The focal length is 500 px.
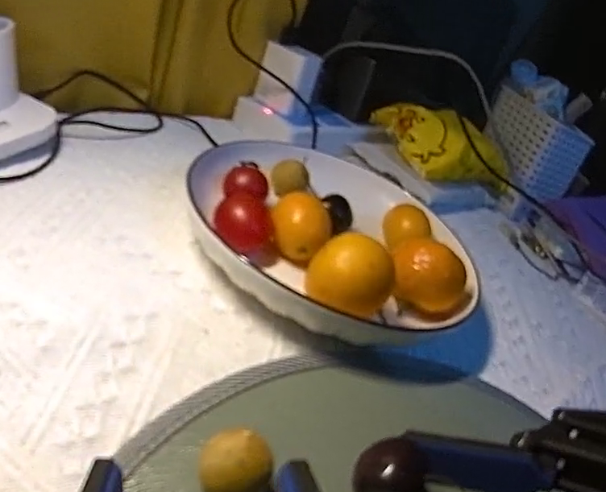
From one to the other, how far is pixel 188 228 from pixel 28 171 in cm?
10.5

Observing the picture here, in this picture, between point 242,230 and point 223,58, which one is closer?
point 242,230

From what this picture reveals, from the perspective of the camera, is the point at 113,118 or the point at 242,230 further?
the point at 113,118

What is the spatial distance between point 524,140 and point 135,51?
405 mm

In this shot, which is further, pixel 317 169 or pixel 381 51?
pixel 381 51

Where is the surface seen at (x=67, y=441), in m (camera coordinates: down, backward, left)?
(0.063, -0.140, 0.077)

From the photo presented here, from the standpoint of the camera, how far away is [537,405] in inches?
10.29

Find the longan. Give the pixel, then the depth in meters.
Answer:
[236,477], 0.133 meters

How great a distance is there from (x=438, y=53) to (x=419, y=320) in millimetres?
247

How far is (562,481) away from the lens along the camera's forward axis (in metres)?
0.145

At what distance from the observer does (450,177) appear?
1.417 feet

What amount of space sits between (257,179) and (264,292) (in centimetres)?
9.3

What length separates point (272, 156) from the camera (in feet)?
1.087

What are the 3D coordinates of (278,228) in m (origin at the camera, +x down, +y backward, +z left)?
(-0.009, -0.257, 0.013)

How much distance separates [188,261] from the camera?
246mm

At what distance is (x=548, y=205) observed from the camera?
493 millimetres

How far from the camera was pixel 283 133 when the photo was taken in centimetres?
39.6

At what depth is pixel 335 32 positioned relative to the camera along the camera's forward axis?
50.4cm
